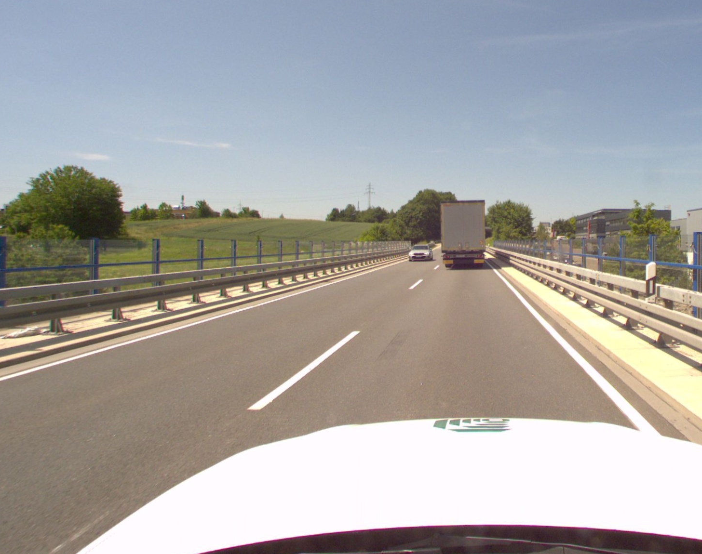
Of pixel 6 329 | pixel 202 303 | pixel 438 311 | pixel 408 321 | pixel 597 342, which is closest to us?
pixel 597 342

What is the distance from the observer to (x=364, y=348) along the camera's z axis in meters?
7.30

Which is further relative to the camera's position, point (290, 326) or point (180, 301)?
point (180, 301)

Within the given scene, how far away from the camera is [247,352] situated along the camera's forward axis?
24.9ft

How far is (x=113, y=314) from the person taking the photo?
1067 centimetres

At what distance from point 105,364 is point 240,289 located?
30.4 ft

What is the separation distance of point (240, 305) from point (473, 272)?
13.4 meters

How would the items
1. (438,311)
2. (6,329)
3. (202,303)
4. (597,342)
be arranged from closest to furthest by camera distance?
1. (597,342)
2. (6,329)
3. (438,311)
4. (202,303)

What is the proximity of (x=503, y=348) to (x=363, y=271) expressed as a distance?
20051 millimetres

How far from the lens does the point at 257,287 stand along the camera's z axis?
1752cm

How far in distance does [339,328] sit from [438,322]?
6.21 ft

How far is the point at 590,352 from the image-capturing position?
19.4 feet

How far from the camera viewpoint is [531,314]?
9.58 meters

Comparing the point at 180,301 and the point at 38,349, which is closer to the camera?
the point at 38,349

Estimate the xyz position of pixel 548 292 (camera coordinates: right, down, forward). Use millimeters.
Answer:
(5677, 479, 12569)

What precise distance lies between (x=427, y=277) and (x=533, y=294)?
26.9 ft

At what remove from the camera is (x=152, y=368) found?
23.0 ft

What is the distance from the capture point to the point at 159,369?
689 cm

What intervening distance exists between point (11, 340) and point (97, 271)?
3045 millimetres

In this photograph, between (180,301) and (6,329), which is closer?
(6,329)

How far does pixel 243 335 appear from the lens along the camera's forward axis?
8.97 m

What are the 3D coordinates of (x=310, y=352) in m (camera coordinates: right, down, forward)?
(-0.50, 1.08, 7.25)

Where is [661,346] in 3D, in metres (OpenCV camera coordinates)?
(4.20, 0.97, 5.64)
